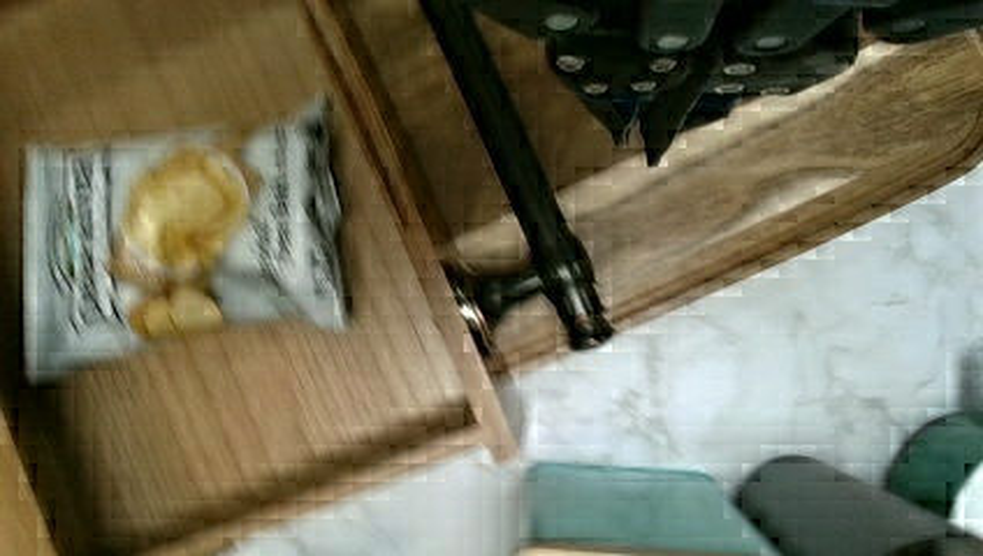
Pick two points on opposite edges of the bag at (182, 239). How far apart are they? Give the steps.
True size ≈ 17.4 cm
Edges: (24, 265), (338, 215)
Apparent size = √((338 - 24)² + (265 - 215)²) = 318 px
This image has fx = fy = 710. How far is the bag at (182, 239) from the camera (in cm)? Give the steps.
Distance = focal length · true size / apparent size = 710 · 17.4 / 318 = 38.8 cm
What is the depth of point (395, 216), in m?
0.321
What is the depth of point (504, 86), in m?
0.355
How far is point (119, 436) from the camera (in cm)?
41.2
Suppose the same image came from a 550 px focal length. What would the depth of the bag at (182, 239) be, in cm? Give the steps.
Distance = focal length · true size / apparent size = 550 · 17.4 / 318 = 30.1 cm
